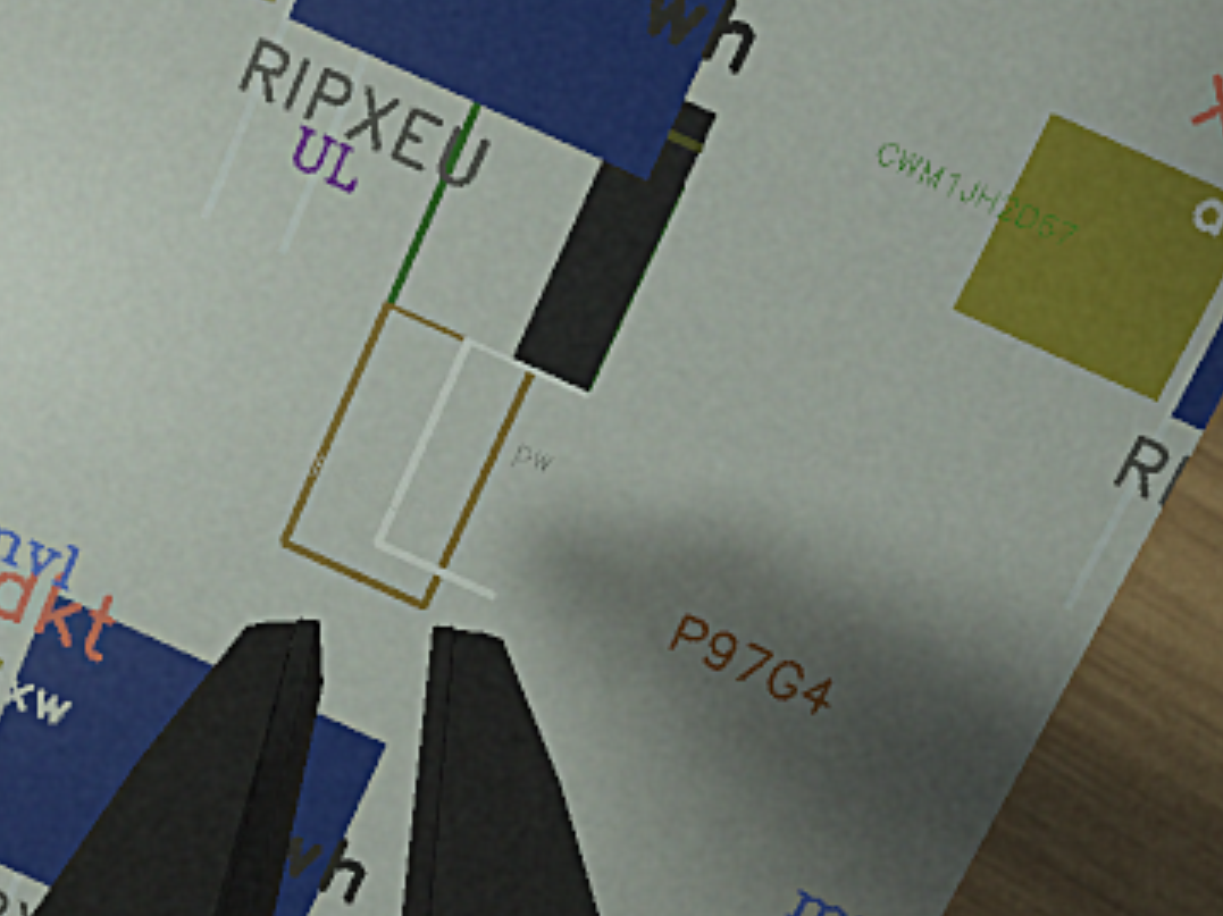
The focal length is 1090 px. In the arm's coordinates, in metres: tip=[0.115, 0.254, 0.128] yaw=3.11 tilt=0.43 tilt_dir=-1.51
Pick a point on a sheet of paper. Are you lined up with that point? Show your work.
Sheet of paper: at (424, 202)
Where the gripper would land: (424, 540)
Offset right in the picture ≈ -0.002 m
Offset up in the picture ≈ 0.043 m
Picture right, in the arm's axes = (cos(yaw), sin(yaw)) = (cos(3.11), sin(3.11)) = (-1.000, 0.032)
Picture up, in the arm's axes = (-sin(yaw), cos(yaw)) = (-0.032, -1.000)
Move = offset right × picture right + offset up × picture up = -0.002 × (-1.000, 0.032) + 0.043 × (-0.032, -1.000) = (0.001, -0.043) m
Target = tip + move = (0.115, 0.254) + (0.001, -0.043) = (0.116, 0.211) m
Length of the move = √(0.001² + (-0.043)²) = 0.043 m
Lined up (within 0.02 m)? 0.043 ≥ 0.02, so no
